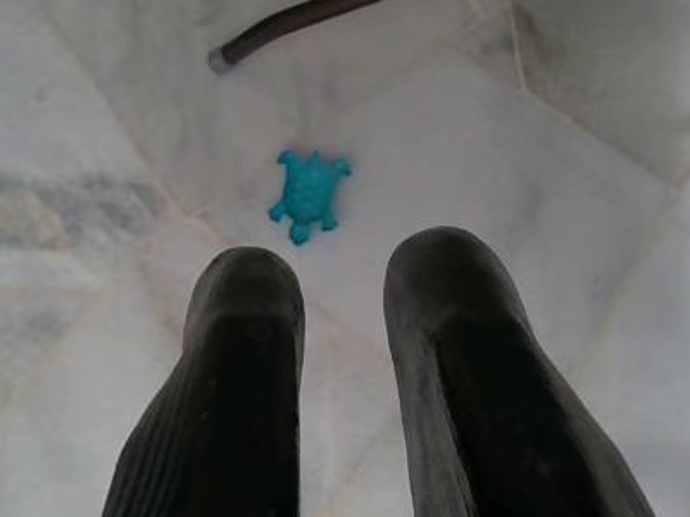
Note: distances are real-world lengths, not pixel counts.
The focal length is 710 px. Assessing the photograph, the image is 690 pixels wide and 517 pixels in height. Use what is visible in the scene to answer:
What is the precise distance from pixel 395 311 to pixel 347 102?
2.004 feet

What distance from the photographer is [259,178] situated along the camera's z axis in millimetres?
684

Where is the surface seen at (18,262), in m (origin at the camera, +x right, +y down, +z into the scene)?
(-0.336, 0.004, 0.701)

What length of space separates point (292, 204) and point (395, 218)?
0.10 metres

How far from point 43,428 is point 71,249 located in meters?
0.18

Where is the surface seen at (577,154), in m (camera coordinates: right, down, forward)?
(0.222, -0.101, 0.697)

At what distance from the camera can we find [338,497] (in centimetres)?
64.9

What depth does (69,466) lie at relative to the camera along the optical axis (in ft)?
2.20

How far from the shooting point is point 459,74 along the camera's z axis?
67.5 cm

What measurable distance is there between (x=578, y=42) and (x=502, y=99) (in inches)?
3.65

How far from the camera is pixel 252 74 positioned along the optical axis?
699 millimetres

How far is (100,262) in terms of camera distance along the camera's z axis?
2.271ft

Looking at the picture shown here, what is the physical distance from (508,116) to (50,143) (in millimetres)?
467

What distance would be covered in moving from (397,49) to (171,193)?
10.33 inches

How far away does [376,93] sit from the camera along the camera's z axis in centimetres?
68.1

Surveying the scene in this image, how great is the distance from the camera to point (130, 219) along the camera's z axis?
694 millimetres

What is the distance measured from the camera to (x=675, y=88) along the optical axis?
695mm

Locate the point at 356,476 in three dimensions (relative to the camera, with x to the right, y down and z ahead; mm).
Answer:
(8, 198, 649)
